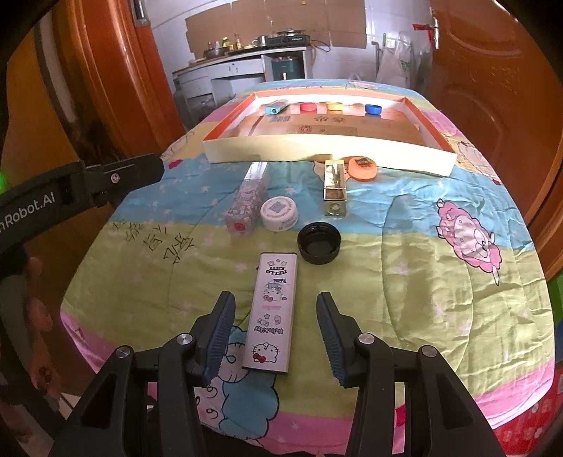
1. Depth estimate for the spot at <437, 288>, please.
4.7 in.
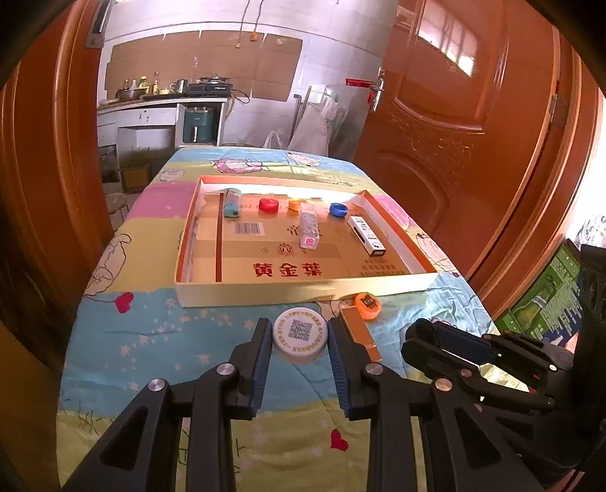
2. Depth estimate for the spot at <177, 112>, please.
46.1 in.
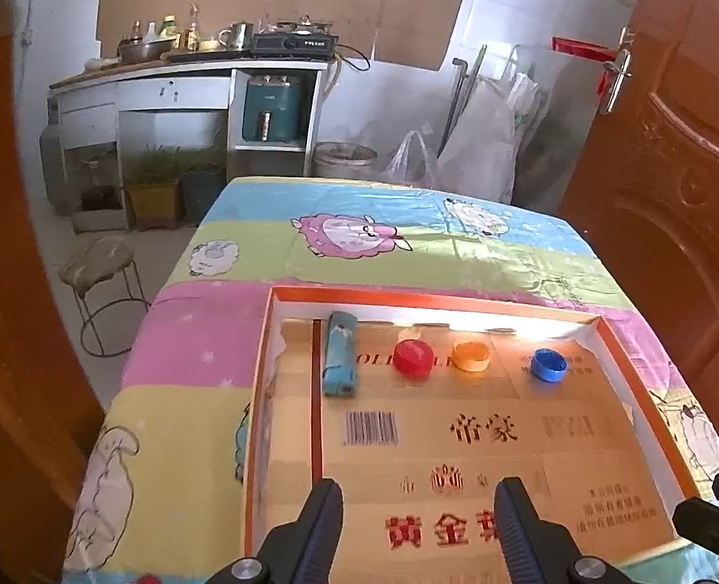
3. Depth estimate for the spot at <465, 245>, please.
19.0 in.
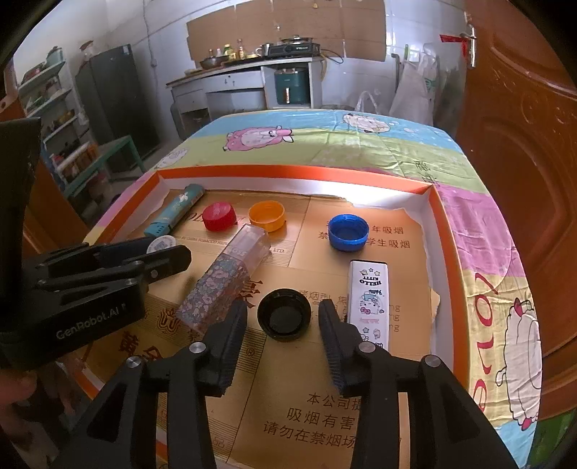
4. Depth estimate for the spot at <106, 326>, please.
2.7 in.
